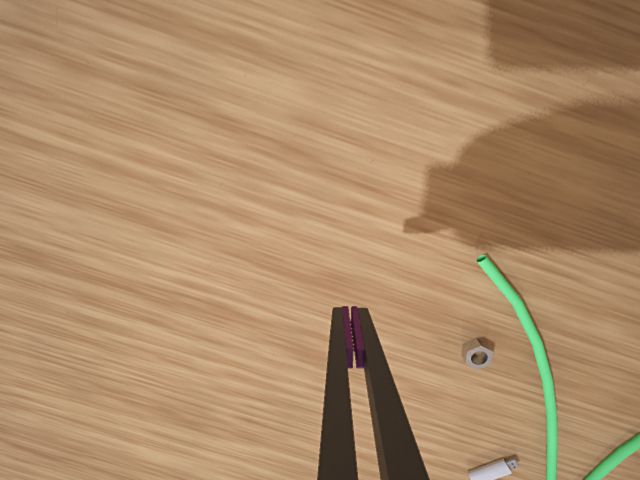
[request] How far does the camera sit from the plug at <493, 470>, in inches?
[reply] 9.5 inches
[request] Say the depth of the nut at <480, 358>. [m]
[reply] 0.217 meters
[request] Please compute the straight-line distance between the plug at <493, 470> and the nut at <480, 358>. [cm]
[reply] 9.7 centimeters
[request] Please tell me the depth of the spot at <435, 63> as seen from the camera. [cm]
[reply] 16.8 centimeters
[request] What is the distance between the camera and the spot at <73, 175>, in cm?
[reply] 19.9 centimeters
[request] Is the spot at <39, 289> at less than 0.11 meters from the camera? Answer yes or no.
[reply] No
